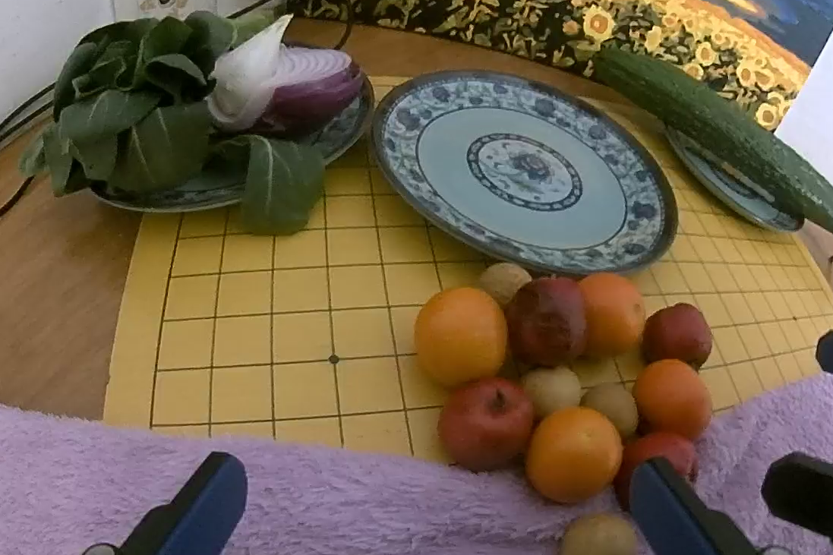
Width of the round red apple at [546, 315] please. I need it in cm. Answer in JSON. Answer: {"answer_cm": 2.7}
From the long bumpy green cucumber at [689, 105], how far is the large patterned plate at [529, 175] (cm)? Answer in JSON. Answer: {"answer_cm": 15.5}
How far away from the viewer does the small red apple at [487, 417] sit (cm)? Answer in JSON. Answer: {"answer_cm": 13.9}
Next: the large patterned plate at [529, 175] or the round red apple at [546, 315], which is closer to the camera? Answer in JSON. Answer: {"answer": "round red apple"}
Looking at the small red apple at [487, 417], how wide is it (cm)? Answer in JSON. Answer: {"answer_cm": 3.0}
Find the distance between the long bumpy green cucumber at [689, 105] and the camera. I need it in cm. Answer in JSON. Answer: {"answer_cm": 27.3}
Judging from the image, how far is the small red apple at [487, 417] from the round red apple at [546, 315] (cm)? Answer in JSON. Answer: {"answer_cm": 4.1}
